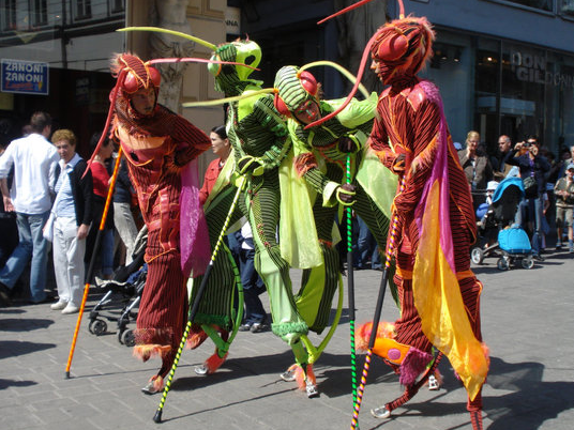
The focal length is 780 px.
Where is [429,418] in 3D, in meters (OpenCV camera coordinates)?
(0.87, 1.24, 4.74)

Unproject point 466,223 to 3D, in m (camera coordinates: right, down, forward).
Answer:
(1.02, 0.05, 4.47)

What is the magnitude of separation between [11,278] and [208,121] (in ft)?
16.3

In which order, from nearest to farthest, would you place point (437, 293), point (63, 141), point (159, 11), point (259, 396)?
point (437, 293) < point (259, 396) < point (63, 141) < point (159, 11)

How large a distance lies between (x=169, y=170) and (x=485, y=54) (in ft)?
47.1

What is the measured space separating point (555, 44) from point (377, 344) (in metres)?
17.5

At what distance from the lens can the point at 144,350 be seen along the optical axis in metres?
4.99

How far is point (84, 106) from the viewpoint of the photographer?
11.8 meters

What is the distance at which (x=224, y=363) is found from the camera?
235 inches

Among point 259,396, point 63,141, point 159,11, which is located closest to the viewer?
point 259,396

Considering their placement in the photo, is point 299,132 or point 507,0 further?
point 507,0

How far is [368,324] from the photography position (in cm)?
493

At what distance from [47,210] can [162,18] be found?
436 cm

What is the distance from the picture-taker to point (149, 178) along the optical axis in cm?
524

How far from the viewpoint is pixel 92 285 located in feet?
30.2

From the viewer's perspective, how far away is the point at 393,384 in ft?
17.9

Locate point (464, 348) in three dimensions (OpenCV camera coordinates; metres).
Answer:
(0.96, 0.72, 4.25)

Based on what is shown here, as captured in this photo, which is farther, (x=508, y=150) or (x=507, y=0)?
(x=507, y=0)

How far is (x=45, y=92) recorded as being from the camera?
1123 centimetres

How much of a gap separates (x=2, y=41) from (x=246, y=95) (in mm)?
7254

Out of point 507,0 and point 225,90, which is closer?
point 225,90

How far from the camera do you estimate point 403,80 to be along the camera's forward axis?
14.7 feet

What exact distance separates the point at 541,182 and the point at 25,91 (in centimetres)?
836
